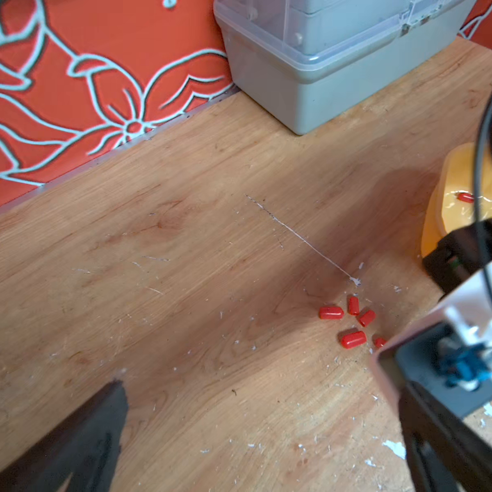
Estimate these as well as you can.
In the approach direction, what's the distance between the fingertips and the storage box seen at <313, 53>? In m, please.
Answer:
The axial distance from the jaws to the storage box seen at <313, 53> is 0.314 m.
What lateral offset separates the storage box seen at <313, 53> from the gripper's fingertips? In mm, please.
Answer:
To line the gripper up with the storage box seen at <313, 53>, it needs to move 64 mm right.
